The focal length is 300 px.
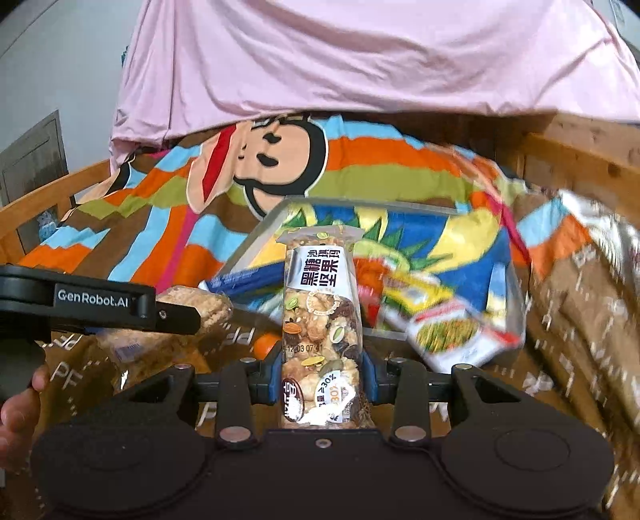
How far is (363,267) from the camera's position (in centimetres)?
31.8

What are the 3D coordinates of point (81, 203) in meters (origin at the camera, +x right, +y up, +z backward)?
(-0.579, 0.172, -0.524)

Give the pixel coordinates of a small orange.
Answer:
(266, 346)

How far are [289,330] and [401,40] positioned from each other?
653 millimetres

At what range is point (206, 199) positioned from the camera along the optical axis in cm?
48.8

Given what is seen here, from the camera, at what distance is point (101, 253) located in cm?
39.1

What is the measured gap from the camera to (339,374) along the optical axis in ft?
0.366

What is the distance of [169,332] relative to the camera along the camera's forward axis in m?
0.150

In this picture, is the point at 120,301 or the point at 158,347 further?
the point at 158,347

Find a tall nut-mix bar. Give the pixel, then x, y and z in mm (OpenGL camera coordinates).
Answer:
(320, 320), at (-1, -19, -127)

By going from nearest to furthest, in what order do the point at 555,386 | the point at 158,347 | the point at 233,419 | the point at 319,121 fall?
1. the point at 233,419
2. the point at 158,347
3. the point at 555,386
4. the point at 319,121

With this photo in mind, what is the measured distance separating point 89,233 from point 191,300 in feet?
1.296

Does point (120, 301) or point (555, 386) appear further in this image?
point (555, 386)

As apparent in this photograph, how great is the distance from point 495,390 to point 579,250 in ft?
1.149

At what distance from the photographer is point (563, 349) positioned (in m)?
0.212

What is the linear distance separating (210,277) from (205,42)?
764mm

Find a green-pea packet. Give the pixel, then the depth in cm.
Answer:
(448,332), 24.0 cm

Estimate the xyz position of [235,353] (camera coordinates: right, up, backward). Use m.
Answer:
(-0.091, -0.080, -0.294)

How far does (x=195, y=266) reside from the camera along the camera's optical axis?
1.228ft

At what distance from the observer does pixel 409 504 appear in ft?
0.121
